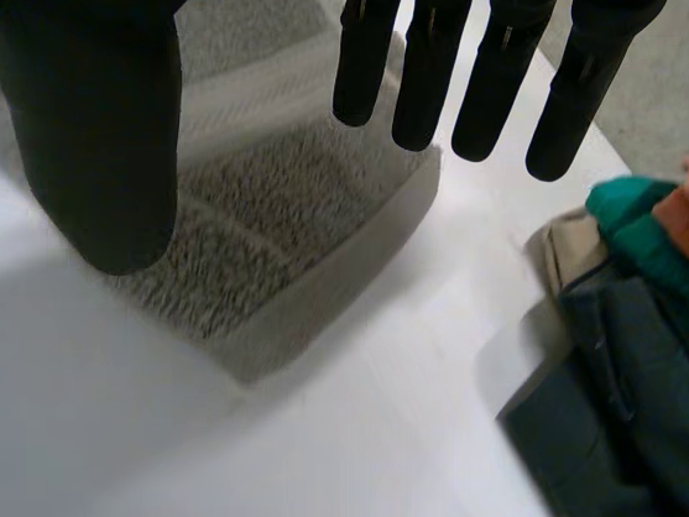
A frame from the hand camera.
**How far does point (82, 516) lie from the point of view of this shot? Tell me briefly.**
The z-distance from the camera to point (82, 516) is 13.1 cm.

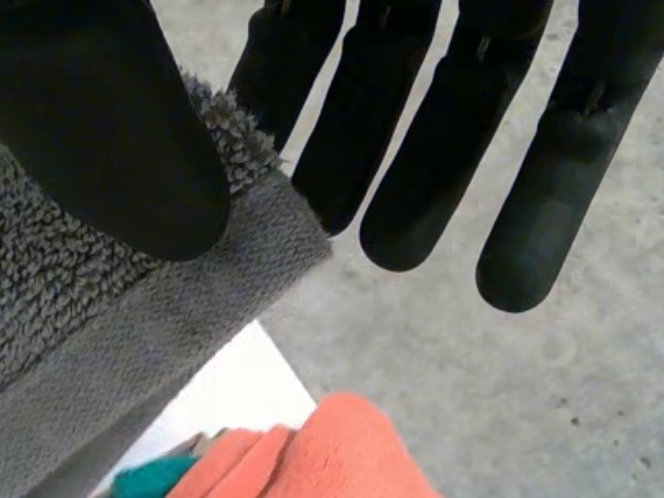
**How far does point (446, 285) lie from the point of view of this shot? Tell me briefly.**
The z-distance from the camera to point (446, 285) is 60.7 cm.

